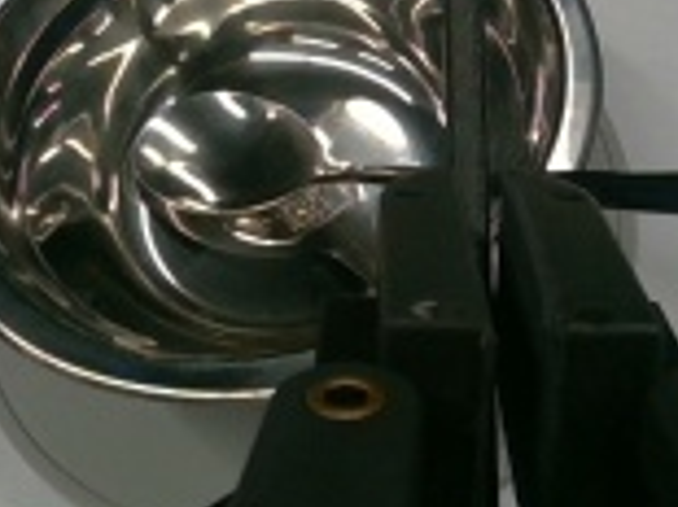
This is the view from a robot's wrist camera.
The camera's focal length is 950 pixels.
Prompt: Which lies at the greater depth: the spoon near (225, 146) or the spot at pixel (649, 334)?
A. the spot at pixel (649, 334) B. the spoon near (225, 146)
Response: B. the spoon near (225, 146)

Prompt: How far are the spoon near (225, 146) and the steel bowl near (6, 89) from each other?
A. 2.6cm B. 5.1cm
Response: B. 5.1cm

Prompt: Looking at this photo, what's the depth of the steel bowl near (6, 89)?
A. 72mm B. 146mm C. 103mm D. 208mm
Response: D. 208mm

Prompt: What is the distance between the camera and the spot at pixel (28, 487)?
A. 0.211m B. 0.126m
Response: A. 0.211m

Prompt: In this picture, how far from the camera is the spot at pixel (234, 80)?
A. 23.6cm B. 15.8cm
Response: A. 23.6cm

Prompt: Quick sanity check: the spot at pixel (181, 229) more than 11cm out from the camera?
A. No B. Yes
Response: B. Yes

